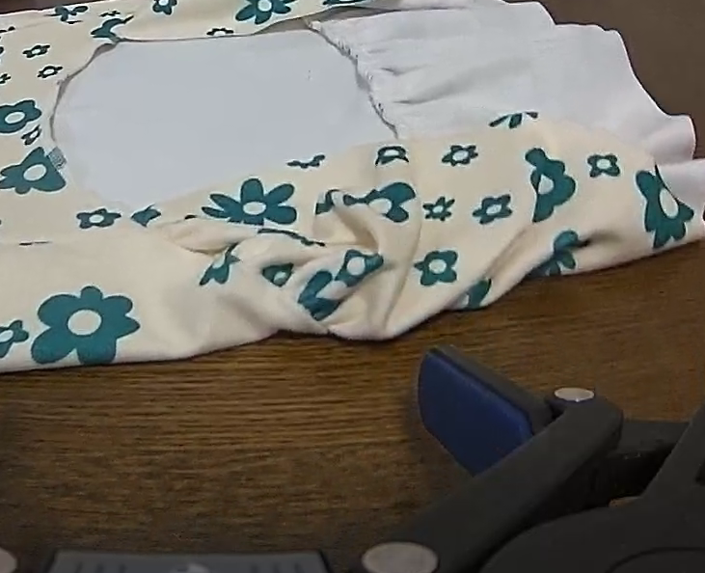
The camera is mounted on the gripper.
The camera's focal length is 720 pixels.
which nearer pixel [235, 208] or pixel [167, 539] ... pixel [167, 539]
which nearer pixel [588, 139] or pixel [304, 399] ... pixel [304, 399]
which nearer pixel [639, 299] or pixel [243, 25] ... pixel [639, 299]
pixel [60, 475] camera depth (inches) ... 7
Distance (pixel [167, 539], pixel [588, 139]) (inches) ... 7
